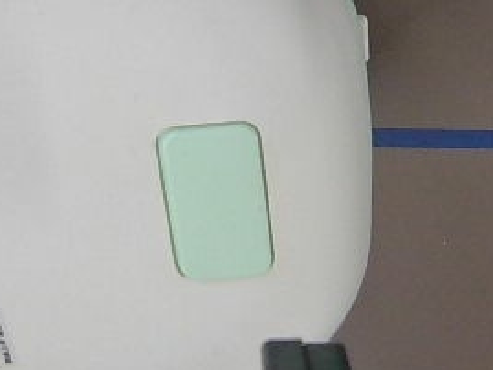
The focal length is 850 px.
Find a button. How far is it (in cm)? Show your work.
Location: (215, 200)
Opposite edges: (164, 208), (266, 196)
Apparent size = sqrt((266 - 164)^2 + (208 - 196)^2) = 103 px
Physical size ≈ 2.6 cm
Depth = focal length * physical size / apparent size = 850 * 2.6 / 103 = 21.5 cm
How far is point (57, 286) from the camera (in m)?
0.225
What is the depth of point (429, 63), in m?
0.389
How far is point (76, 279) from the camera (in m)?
0.224
